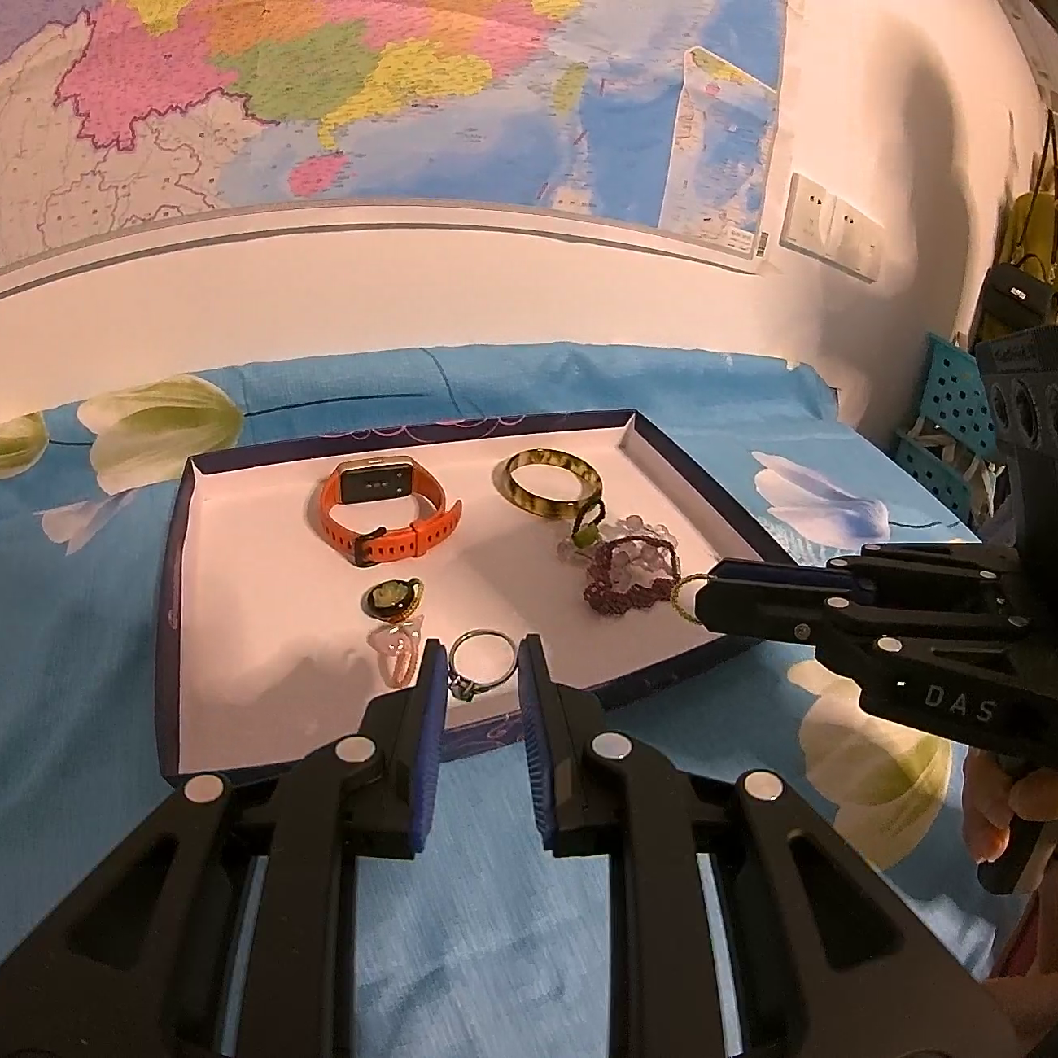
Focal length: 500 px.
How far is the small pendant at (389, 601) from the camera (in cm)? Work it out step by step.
Real span ≈ 2.7 cm
Edge pixels: (361, 602), (420, 600)
Span in pixels = √((420 - 361)² + (602 - 600)²) = 59 px
Depth = focal length × real span / span in pixels = 500 × 2.7 / 59 = 22.9 cm
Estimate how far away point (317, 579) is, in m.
0.229
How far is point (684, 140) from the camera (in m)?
0.303
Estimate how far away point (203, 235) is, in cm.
24.6
